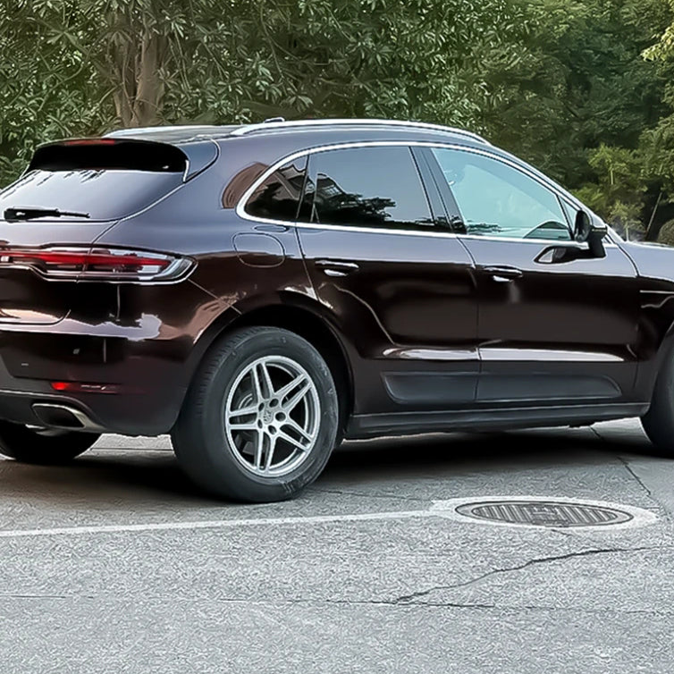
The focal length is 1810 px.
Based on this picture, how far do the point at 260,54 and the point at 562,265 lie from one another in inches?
774

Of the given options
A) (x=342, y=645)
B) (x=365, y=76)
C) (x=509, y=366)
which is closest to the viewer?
(x=342, y=645)

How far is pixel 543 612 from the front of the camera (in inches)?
231

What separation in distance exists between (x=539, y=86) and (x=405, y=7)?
1583 inches

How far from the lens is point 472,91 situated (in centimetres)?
3331

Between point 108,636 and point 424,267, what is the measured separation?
139 inches

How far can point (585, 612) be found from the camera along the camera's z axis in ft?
19.3

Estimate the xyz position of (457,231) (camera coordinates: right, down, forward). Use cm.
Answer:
(58, -51, 879)

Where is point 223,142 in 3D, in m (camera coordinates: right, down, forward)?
(-0.52, -0.88, 8.21)

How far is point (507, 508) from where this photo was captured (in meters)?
8.04

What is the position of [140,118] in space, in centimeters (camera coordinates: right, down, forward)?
(-315, -350, 2911)

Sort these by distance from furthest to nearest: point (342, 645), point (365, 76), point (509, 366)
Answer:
point (365, 76)
point (509, 366)
point (342, 645)

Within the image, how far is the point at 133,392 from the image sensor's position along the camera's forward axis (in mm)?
7483

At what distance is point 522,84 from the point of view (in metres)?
67.4

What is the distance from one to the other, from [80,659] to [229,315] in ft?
9.18

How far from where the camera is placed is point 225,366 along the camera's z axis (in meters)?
7.70

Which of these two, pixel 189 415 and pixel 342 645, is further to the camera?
pixel 189 415

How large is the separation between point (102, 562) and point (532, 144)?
62.8 m

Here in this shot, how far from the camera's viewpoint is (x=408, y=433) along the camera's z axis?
8.63 m

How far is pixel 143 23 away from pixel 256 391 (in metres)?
19.3

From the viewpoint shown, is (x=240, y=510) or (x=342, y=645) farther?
(x=240, y=510)

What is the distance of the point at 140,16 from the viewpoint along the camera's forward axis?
26.3m
